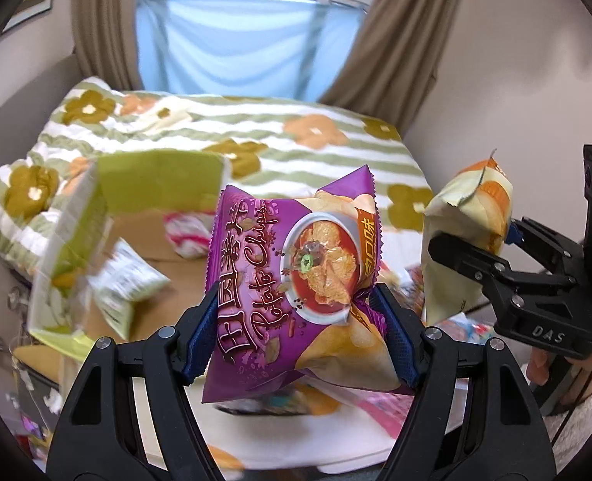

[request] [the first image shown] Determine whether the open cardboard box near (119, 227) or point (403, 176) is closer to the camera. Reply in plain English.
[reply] The open cardboard box near (119, 227) is in front.
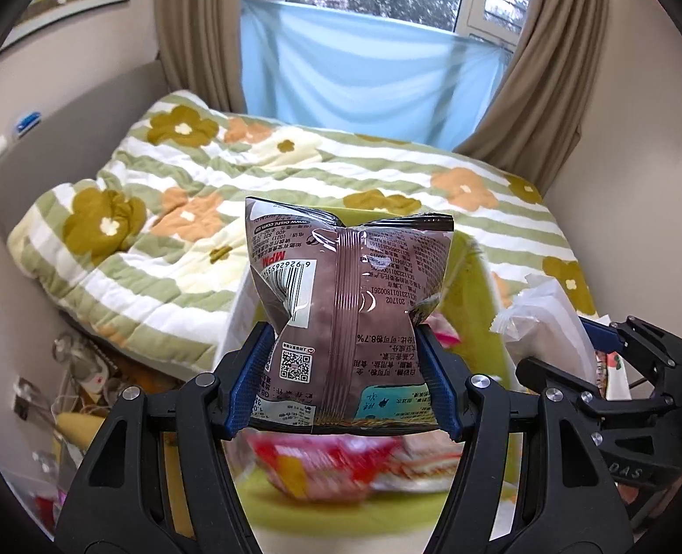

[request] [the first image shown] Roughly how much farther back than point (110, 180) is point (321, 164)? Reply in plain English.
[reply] I'd say 0.535 metres.
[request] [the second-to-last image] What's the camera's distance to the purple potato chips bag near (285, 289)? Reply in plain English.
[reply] Around 0.096 metres.
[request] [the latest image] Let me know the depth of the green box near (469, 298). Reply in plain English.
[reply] Roughly 0.301 metres from the viewpoint.
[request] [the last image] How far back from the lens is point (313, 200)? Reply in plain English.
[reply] Estimated at 0.793 metres.
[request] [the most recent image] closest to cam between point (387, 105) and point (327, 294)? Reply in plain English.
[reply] I'd say point (327, 294).
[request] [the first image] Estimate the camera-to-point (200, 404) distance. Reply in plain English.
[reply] That's 0.236 metres.
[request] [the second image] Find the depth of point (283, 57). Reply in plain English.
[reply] Looks like 0.907 metres.
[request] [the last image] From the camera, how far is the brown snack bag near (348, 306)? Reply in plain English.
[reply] I'd say 0.095 metres.
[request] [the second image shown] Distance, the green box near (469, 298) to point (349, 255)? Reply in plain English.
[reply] Somewhere around 0.254 metres.
